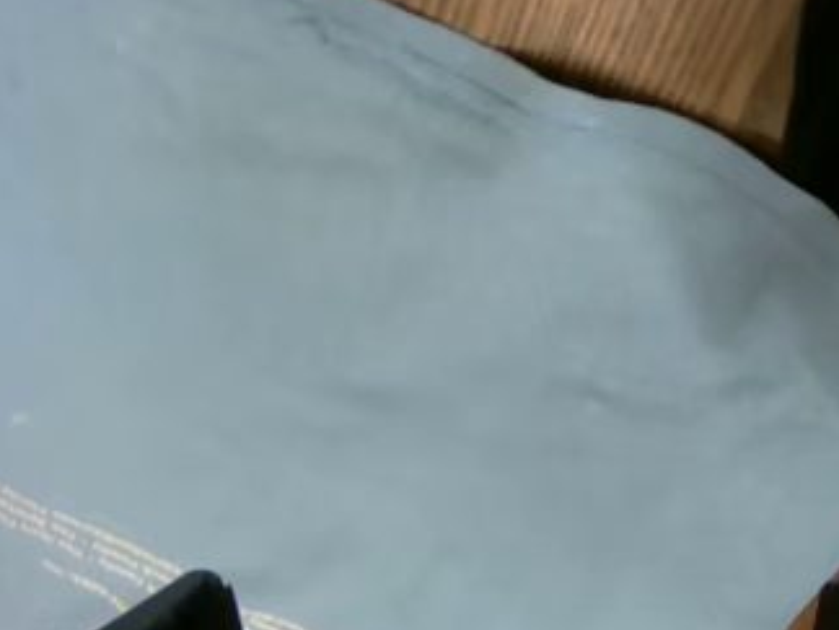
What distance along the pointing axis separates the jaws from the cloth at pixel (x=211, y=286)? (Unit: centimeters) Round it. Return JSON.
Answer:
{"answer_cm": 18}
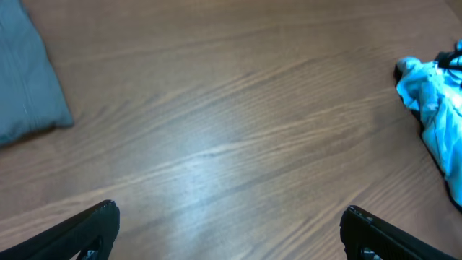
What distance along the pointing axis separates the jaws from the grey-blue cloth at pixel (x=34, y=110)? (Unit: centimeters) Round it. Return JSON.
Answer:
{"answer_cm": 21}
